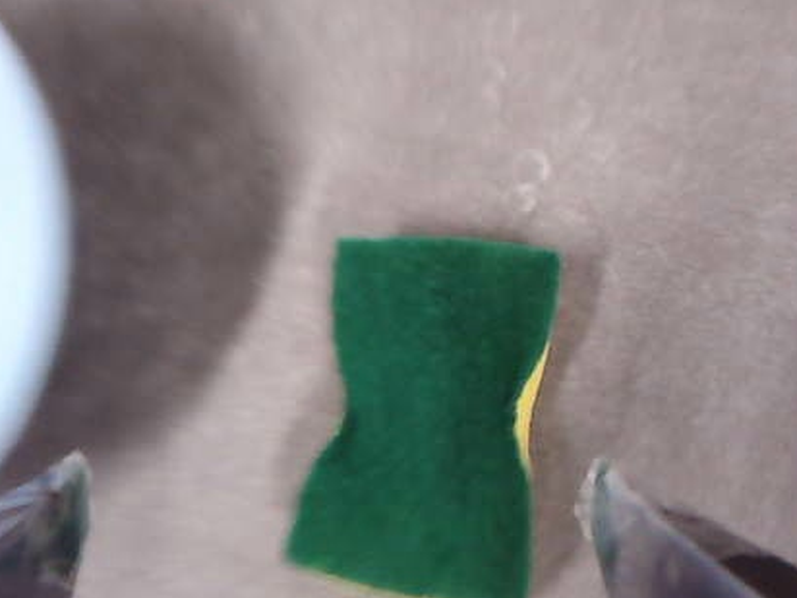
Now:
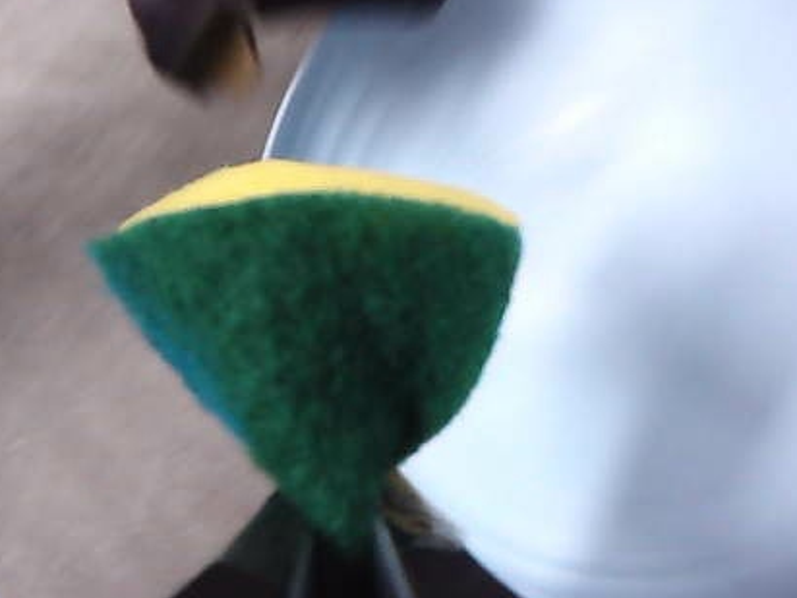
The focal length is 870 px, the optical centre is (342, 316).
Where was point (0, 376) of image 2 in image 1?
out of view
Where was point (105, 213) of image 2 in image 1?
out of view
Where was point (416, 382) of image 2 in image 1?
moved
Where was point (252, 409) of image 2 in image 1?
moved
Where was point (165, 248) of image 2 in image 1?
moved
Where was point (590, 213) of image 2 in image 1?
out of view
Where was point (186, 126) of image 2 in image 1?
out of view
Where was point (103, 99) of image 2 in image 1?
out of view
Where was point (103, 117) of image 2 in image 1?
out of view
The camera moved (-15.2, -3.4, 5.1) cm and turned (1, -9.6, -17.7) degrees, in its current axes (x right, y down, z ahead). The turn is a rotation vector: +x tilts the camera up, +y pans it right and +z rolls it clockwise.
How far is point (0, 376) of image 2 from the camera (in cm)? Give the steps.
In image 1: out of view, so can't triangulate
Depth by eye ≈ 36.0 cm
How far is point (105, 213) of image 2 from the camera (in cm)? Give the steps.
In image 1: out of view, so can't triangulate
Depth by eye ≈ 37.8 cm
